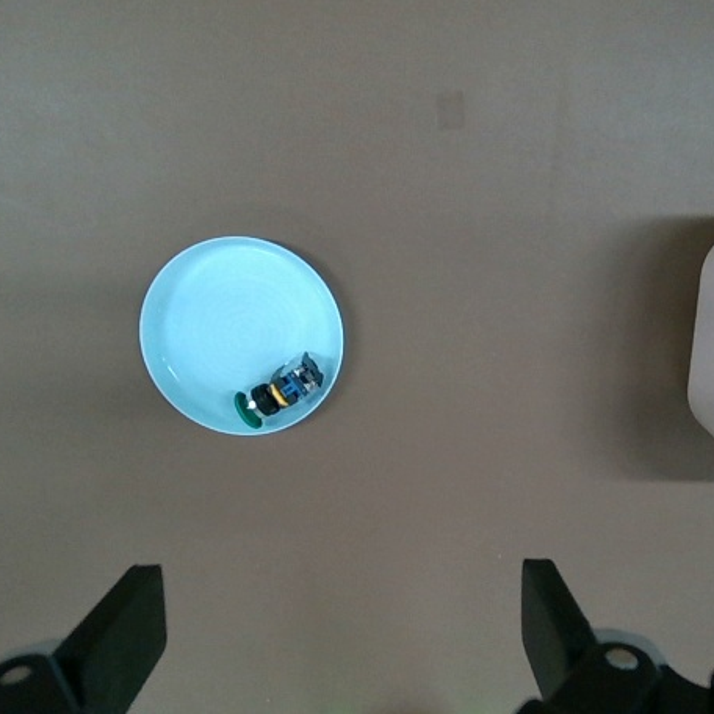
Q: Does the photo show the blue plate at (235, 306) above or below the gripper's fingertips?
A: In the photo, the blue plate at (235, 306) is above the gripper's fingertips.
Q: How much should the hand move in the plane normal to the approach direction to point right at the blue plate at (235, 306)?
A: You'd move 12.8 centimetres left and 6.3 centimetres up.
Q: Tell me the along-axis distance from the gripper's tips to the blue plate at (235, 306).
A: Estimated 40.0 centimetres.
